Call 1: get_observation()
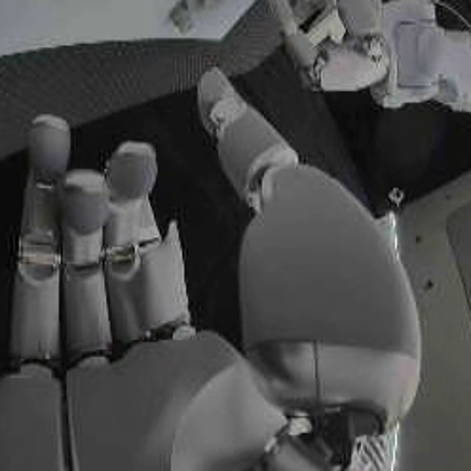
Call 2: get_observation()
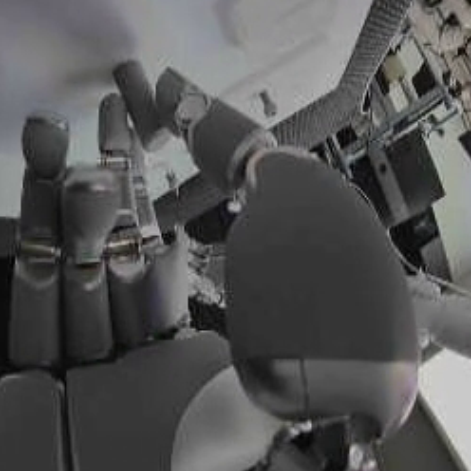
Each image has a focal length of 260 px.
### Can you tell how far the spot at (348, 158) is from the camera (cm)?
118.9 cm

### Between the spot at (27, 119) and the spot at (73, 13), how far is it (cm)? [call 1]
11.4 cm

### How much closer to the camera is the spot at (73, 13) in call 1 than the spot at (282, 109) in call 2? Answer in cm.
17.7 cm

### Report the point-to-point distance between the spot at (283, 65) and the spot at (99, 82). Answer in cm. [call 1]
189.6 cm

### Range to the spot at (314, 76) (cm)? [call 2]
26.1 cm

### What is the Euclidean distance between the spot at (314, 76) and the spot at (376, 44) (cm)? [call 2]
12.1 cm

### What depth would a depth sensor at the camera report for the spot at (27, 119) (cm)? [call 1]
18.3 cm

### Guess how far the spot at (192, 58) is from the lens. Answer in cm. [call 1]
35.6 cm

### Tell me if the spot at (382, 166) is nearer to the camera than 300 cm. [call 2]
yes

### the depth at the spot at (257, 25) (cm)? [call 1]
41.3 cm

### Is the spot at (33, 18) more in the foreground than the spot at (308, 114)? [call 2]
yes

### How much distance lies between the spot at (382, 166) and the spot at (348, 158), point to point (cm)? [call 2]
17.3 cm

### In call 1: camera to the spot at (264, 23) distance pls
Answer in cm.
43.0 cm

